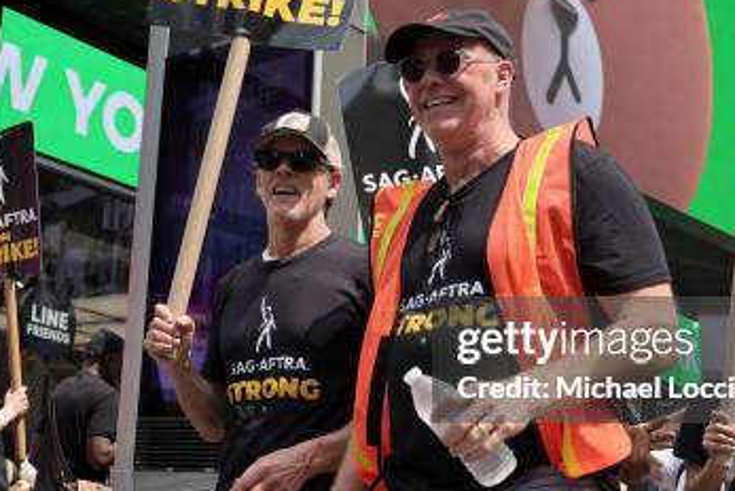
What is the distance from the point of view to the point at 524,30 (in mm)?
21151

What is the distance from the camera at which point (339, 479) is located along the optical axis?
3.08m

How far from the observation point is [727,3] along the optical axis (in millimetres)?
27405

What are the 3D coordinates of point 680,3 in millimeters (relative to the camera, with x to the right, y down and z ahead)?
(6005, -4652, 25812)

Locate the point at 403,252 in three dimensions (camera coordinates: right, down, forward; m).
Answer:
(0.08, 0.02, 3.00)

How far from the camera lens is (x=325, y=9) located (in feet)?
13.9

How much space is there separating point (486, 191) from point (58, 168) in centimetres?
1009

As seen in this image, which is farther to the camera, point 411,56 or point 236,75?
point 236,75

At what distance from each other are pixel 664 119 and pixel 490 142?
73.0 ft

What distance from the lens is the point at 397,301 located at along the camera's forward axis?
9.62 feet

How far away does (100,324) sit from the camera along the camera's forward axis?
1295cm

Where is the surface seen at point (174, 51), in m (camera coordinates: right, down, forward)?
(-0.78, -0.79, 5.41)

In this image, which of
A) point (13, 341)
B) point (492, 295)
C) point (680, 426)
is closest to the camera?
point (492, 295)

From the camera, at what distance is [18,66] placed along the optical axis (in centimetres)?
1250

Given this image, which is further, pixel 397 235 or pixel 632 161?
pixel 632 161

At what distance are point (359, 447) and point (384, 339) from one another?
248mm

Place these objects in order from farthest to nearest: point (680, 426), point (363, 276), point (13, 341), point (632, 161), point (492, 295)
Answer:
1. point (632, 161)
2. point (13, 341)
3. point (680, 426)
4. point (363, 276)
5. point (492, 295)

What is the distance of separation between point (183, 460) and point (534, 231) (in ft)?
8.27

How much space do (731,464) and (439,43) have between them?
2.12 metres

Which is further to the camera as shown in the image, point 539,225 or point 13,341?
point 13,341

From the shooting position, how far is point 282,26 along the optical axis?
4197mm

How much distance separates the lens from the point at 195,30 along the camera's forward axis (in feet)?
13.7

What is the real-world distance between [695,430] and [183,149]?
2.23 m
